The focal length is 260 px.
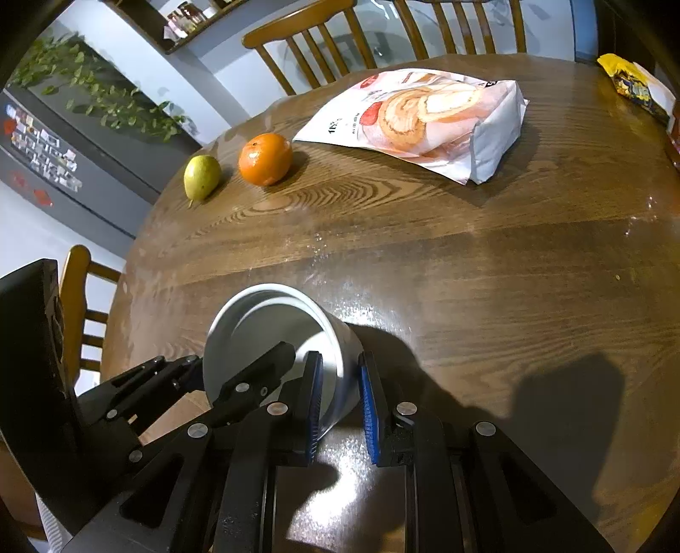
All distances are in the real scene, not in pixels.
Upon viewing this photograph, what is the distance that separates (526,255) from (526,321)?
4.5 centimetres

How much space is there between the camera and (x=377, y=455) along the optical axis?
66 millimetres

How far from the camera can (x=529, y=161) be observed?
15.6cm

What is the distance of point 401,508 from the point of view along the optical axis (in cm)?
11.7

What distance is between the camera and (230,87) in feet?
3.04

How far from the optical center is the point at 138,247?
1.358ft

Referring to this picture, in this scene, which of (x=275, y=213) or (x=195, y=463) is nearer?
(x=195, y=463)

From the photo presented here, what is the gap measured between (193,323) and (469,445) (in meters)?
0.27

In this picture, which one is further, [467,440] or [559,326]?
[559,326]

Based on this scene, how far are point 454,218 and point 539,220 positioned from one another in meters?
0.07

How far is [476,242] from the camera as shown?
0.519ft

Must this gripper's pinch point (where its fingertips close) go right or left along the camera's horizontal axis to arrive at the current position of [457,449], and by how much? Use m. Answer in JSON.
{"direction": "right", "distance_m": 0.036}

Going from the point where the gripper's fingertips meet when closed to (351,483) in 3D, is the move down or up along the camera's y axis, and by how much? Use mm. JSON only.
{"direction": "down", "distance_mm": 87}

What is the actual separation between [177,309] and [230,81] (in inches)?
49.79

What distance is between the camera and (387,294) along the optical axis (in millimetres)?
173

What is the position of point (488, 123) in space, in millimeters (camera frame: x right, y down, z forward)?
(96, -107, 120)

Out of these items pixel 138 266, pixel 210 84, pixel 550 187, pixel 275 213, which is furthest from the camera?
pixel 210 84

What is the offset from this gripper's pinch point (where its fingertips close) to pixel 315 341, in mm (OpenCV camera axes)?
(-15, -5, 31)

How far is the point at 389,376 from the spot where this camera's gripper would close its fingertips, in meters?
0.04

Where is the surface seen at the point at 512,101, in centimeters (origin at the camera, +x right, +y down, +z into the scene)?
(12.5, -13.6, 11.8)

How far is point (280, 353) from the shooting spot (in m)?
0.14

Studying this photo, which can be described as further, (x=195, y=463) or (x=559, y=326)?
(x=559, y=326)

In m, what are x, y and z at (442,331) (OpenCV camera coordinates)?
(0.064, 0.024, 0.149)

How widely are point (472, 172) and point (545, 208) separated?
0.07 meters

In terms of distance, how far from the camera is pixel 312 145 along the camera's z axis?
10.61 inches

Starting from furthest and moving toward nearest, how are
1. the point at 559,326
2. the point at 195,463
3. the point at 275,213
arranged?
the point at 275,213, the point at 559,326, the point at 195,463

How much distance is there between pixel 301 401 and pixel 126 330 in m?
0.42
